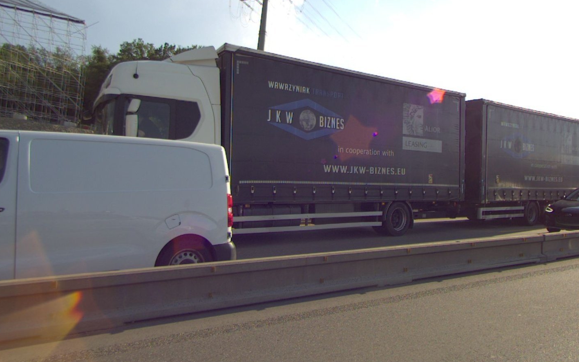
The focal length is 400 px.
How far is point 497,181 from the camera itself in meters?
13.1

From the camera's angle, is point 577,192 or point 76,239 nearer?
point 76,239

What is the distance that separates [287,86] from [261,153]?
159cm

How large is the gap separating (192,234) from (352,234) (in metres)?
5.92

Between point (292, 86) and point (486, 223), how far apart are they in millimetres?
8742

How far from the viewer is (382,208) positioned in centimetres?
1055

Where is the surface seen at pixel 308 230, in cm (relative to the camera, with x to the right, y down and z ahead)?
(49, 124, 1060)

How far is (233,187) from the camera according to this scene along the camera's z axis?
5280mm

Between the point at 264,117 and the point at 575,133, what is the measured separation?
14155 mm

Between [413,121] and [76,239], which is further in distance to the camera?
[413,121]

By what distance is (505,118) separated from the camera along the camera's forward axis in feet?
43.6

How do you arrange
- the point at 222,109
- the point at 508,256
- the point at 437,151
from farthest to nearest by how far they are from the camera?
the point at 437,151 → the point at 222,109 → the point at 508,256

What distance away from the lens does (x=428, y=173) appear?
11.4 m

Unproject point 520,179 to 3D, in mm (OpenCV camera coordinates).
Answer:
(8053, -41, 13965)

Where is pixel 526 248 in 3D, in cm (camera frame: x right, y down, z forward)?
(450, 124, 762)

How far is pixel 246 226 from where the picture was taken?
536 cm

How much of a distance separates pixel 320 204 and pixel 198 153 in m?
4.83

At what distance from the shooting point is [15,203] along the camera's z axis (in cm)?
399

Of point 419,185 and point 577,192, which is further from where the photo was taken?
point 577,192

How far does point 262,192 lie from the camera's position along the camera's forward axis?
8.56 m

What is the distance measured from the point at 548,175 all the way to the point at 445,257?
442 inches

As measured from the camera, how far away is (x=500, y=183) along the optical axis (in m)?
13.2

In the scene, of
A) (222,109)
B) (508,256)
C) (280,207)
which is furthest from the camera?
(280,207)
